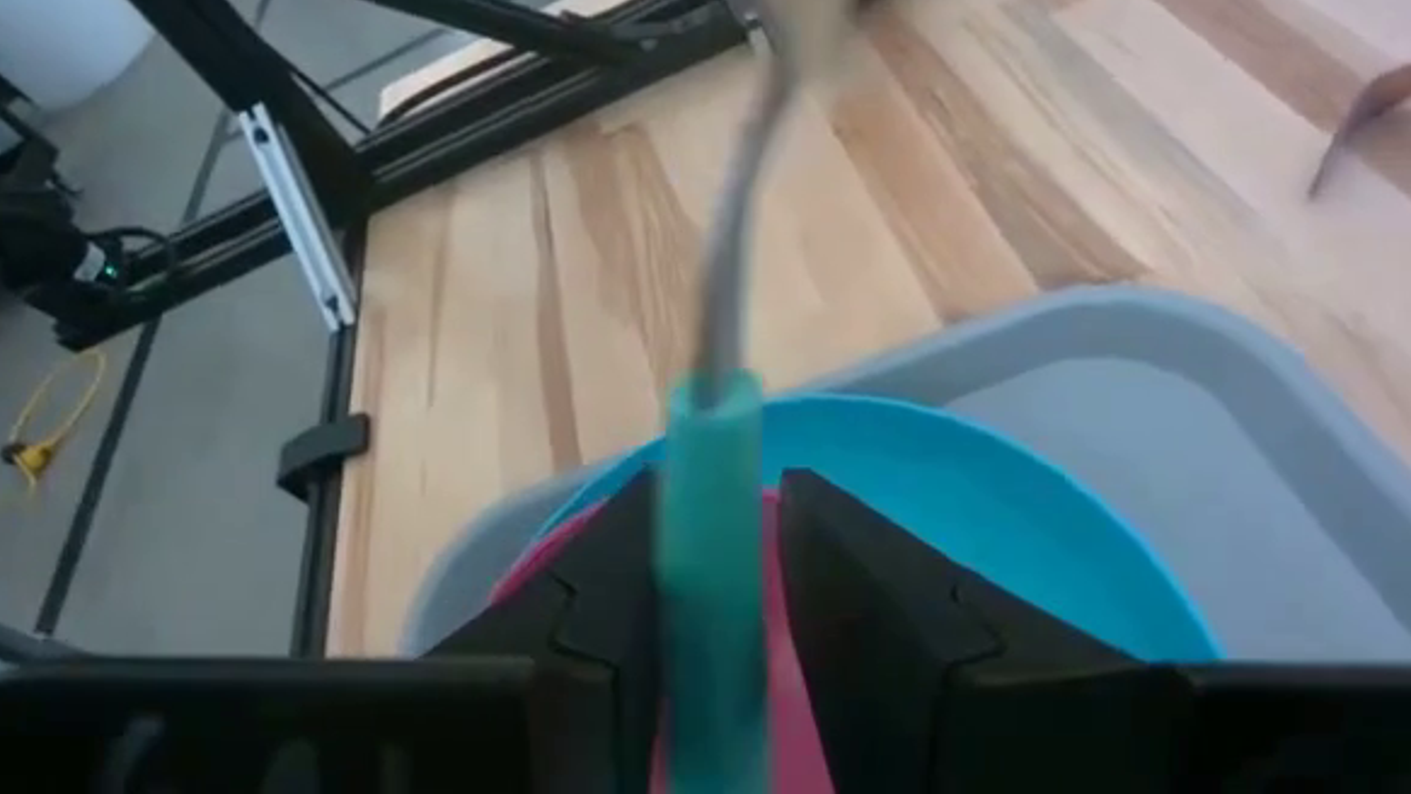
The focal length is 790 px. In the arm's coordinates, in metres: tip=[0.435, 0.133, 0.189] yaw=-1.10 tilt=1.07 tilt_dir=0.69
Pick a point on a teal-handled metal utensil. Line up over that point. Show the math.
Teal-handled metal utensil: pixel (707, 504)
Going straight down, the gripper lands at: (901, 773)
Error right in the picture ≈ 0.006 m (measured parallel to the ground, though from here the point appears left of the landing spot)
Error up in the picture ≈ -0.015 m (measured parallel to the ground, though from here the point appears above the landing spot)
Picture right, in the arm's axes = (cos(yaw), sin(yaw)) = (cos(-1.10), sin(-1.10)) = (0.454, -0.891)
Picture up, in the arm's axes = (-sin(yaw), cos(yaw)) = (0.891, 0.454)
Move = error right × picture right + error up × picture up = 0.006 × (0.454, -0.891) + (-0.015) × (0.891, 0.454) = (-0.011, -0.012) m
Target = tip + move = (0.435, 0.133) + (-0.011, -0.012) = (0.424, 0.121) m
Length of the move = √((-0.011)² + (-0.012)²) = 0.016 m
Lined up already (within 0.02 m)? 0.016 < 0.02, so yes
